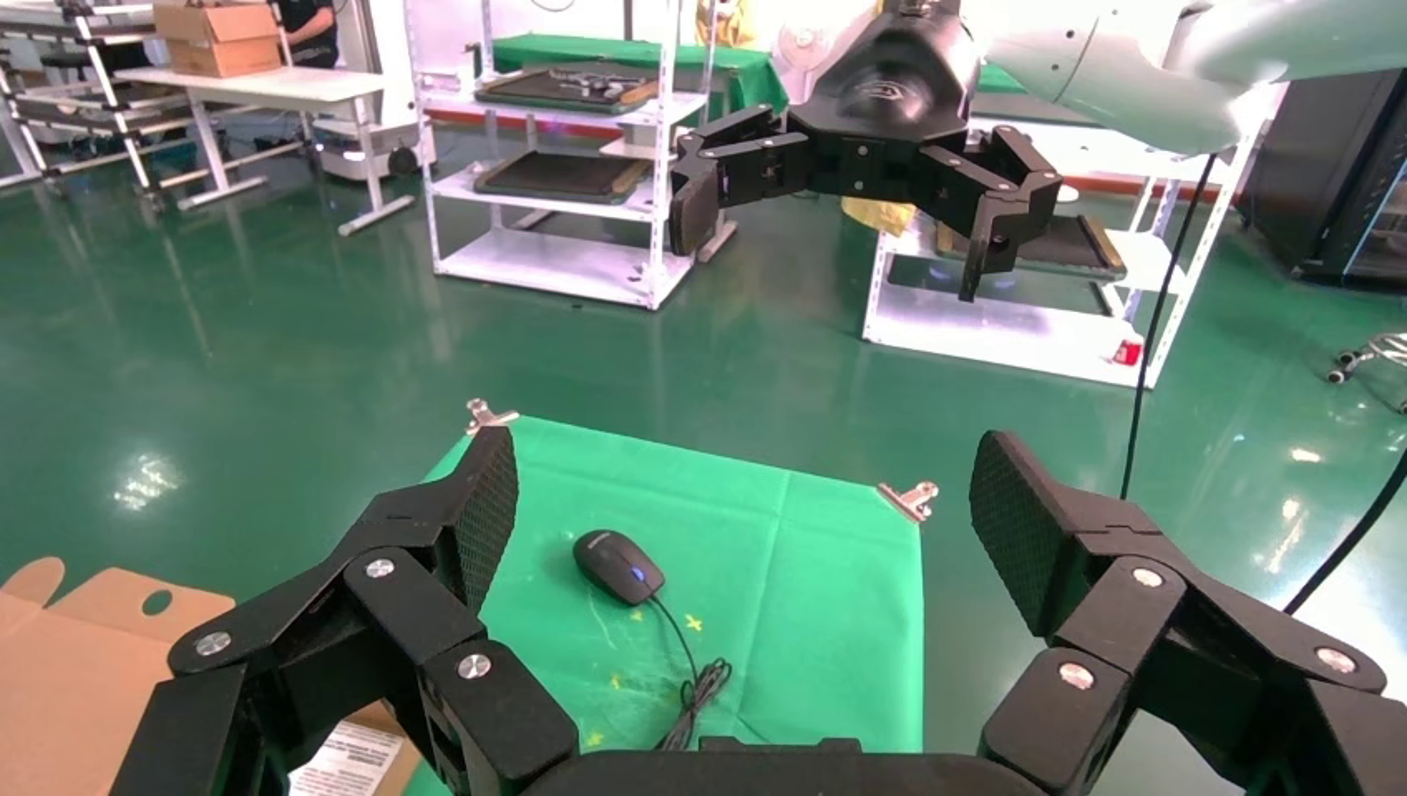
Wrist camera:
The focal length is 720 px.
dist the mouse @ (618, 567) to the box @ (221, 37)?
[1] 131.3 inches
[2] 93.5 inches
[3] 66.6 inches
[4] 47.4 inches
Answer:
[1]
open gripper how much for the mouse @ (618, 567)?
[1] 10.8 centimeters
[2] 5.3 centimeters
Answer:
[2]
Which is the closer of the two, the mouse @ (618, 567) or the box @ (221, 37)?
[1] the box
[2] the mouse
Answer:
[2]
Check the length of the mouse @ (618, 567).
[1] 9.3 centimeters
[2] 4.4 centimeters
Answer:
[1]
